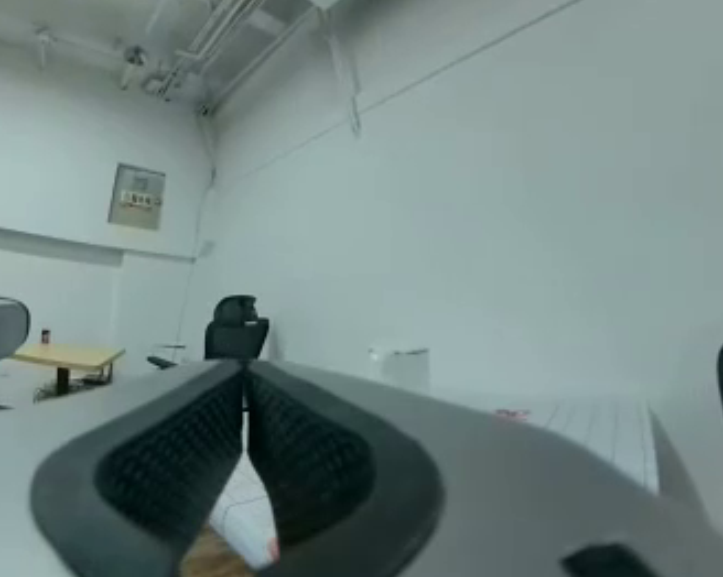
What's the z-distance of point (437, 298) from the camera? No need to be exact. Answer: 47 in.
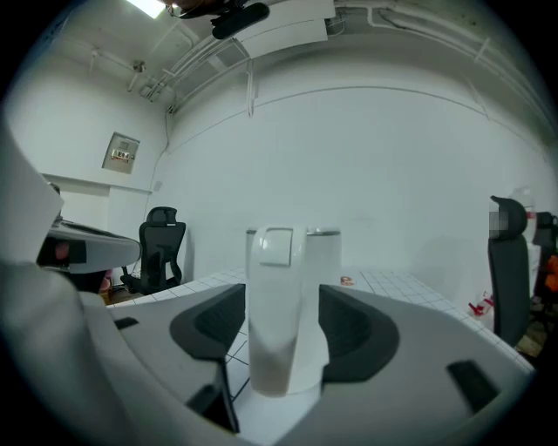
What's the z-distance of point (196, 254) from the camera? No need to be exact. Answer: 43 in.
